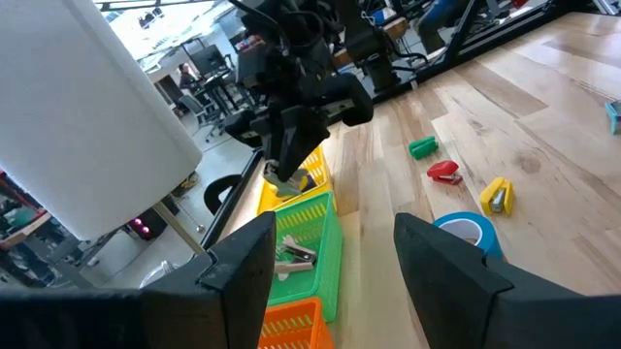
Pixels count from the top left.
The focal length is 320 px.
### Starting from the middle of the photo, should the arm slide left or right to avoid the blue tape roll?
Left.

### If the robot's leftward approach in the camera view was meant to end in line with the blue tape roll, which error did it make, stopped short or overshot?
Overshot.

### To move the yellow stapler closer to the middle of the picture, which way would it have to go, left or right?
Left.

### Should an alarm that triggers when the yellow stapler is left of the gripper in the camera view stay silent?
Yes.

